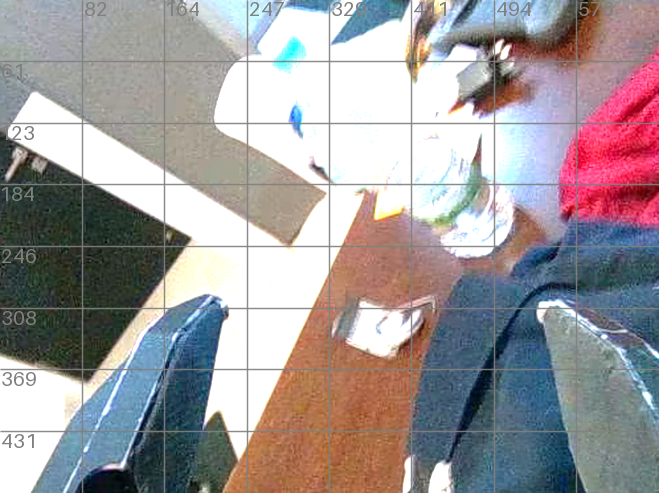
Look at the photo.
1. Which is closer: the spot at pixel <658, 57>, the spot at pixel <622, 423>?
the spot at pixel <622, 423>
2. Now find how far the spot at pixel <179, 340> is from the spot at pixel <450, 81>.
68.6 centimeters
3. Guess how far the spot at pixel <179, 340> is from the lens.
8.6 centimeters
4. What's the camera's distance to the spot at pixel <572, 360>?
9.7 centimeters
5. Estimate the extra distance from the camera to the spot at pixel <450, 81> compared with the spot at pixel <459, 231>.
23.2 centimeters
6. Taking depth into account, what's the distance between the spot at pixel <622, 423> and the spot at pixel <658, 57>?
39.5 centimeters
